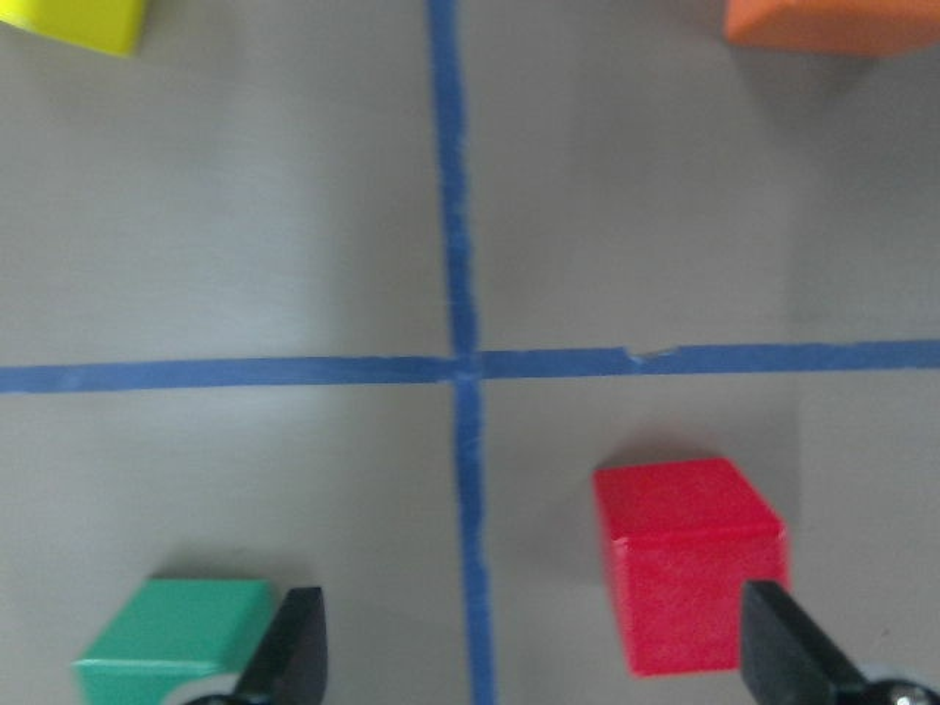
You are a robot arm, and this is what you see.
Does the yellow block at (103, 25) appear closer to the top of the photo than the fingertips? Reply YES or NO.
YES.
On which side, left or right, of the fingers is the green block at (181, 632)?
Left, as far as I can tell.
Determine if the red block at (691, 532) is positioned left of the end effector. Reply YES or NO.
NO
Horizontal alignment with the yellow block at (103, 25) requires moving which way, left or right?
The yellow block at (103, 25)? left.
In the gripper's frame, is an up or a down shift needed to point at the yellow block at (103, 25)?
Go up.
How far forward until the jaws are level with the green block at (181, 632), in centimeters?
Estimated 6.0 centimeters.
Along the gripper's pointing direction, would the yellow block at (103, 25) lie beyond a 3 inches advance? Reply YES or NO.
NO
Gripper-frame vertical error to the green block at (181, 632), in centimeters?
It's 4.2 centimeters down.
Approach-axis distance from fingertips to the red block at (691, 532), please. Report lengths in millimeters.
36 millimeters.
